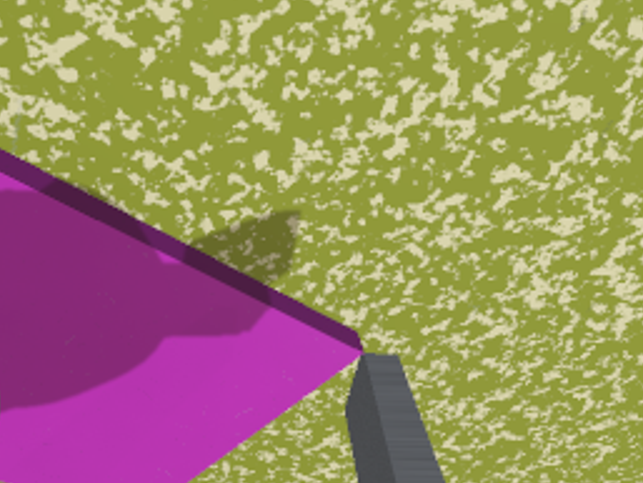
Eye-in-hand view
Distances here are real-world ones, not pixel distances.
Please determine how far apart point (153, 183) and point (31, 141) are. Roughly is fine. Don't use digits.
Twenty-five millimetres.
Depth estimate for the tile at (86, 344), please. Roughly is fine. Don't use digits.
One hundred fifty-four millimetres.
Estimate, in the real 3D scene, the distance from point (58, 71) to the tile at (86, 344). Roughly is fine. Don't use digits.
Sixty-six millimetres.
What's the z-distance of point (58, 71) from the camera? Roughly is fine. Don't use digits.
One hundred sixteen millimetres.
What is the depth value of point (641, 78)? Roughly is fine. Don't use digits.
One hundred forty-five millimetres.
How far is point (96, 58) from where the picture was taken? Roughly is fine. Don't use digits.
One hundred seventeen millimetres.
